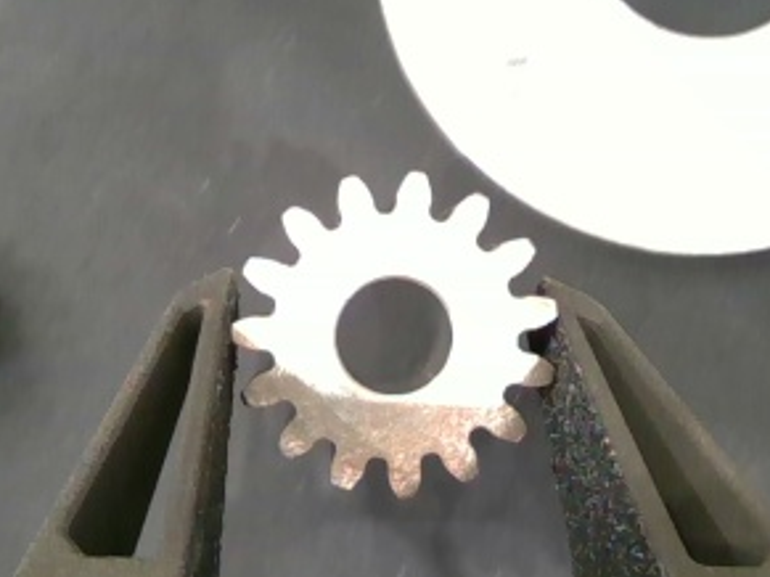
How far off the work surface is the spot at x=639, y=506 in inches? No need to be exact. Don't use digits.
four inches

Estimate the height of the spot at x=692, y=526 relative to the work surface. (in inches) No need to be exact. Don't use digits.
four inches

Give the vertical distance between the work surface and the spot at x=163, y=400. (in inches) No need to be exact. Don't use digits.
four inches

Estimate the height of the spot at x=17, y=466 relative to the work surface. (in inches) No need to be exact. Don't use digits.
zero inches

